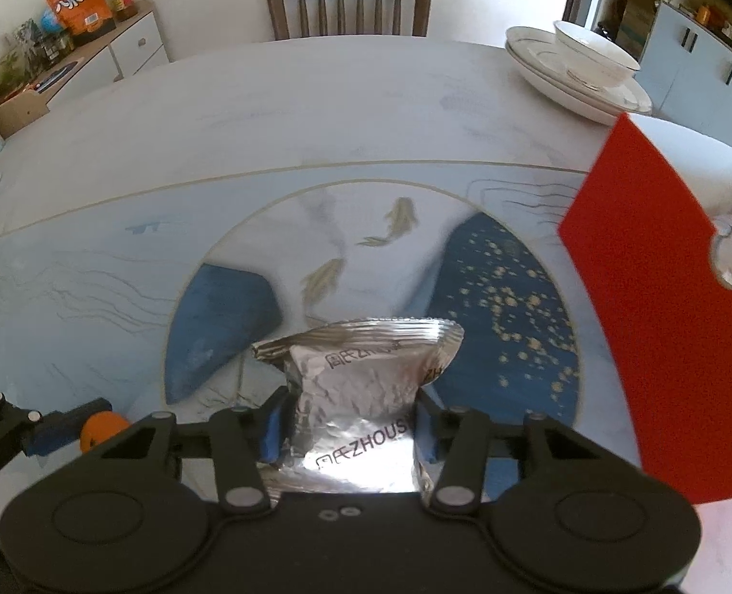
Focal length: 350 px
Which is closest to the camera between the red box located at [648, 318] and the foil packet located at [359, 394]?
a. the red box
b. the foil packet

b

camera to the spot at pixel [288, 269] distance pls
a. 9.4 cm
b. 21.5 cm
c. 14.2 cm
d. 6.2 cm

b

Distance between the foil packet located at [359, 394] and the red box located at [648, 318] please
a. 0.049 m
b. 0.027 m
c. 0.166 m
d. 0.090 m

c

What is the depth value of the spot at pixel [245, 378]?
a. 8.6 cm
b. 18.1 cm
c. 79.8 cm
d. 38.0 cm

b

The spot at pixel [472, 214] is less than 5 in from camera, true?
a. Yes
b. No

b

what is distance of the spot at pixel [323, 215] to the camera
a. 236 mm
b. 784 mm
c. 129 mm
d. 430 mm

a

